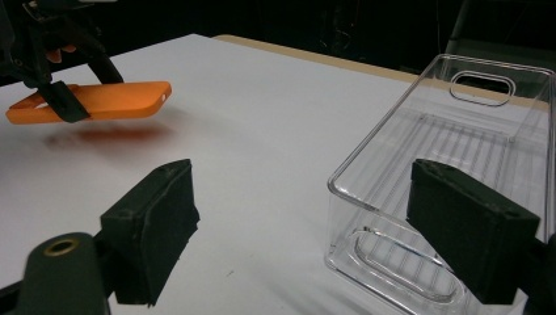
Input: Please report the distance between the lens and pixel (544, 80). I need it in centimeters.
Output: About 25.8 cm.
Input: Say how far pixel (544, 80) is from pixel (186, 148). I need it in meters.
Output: About 0.352 m apart.
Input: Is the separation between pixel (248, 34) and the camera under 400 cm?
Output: yep
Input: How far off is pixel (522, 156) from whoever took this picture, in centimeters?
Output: That's 24.2 cm.
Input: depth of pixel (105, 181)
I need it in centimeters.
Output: Somewhere near 27.3 cm.
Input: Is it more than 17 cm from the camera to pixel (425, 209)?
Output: nope
